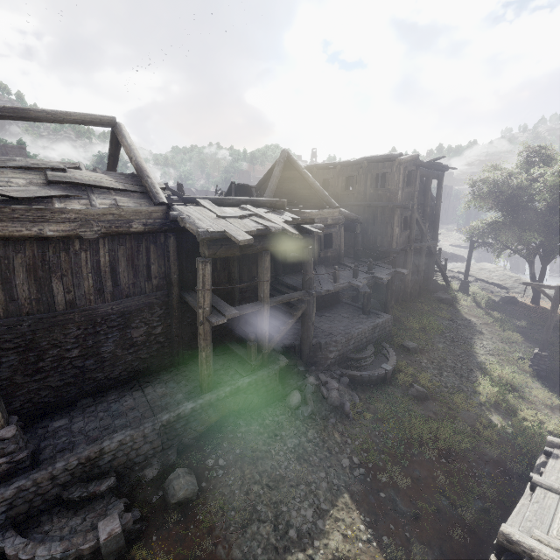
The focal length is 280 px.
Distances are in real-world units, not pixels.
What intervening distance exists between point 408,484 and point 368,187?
52.9ft

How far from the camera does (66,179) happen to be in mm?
8203

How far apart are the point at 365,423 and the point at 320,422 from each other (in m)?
1.73

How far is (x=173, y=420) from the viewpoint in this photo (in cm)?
817

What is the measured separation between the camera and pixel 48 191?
776cm

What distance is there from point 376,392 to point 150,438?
874 centimetres

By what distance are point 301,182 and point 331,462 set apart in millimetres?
14027

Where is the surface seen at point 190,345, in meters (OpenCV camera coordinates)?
(-3.52, 2.56, 10.98)

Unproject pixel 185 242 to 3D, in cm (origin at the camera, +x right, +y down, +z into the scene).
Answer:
(-336, -133, 999)

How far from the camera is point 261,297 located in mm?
9992

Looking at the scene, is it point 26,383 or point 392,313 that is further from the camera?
point 392,313

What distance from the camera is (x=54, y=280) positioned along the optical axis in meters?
7.74

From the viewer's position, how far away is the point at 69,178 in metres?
8.30

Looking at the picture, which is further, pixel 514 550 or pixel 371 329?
pixel 371 329

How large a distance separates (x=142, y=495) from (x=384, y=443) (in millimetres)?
7677

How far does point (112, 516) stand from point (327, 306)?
41.7 ft

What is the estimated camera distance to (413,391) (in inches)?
471

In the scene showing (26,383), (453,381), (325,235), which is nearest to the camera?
(26,383)

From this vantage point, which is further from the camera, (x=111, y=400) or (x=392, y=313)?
(x=392, y=313)

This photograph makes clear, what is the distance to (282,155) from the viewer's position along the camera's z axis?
16.7 m

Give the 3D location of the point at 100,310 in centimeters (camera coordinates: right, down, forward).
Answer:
(-553, 93, 861)

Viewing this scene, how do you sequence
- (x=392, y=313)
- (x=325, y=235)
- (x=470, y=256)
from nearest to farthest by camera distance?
(x=325, y=235), (x=392, y=313), (x=470, y=256)

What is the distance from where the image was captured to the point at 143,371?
10.0 meters
